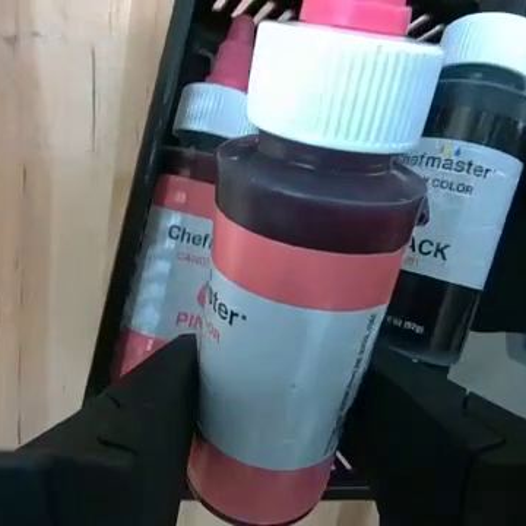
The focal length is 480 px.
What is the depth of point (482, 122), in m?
0.121
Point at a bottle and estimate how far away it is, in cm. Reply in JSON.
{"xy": [320, 197], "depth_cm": 6.4}
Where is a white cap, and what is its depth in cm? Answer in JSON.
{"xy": [344, 82], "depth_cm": 6.0}
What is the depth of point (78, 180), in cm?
15.1
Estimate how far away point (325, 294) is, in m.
0.071
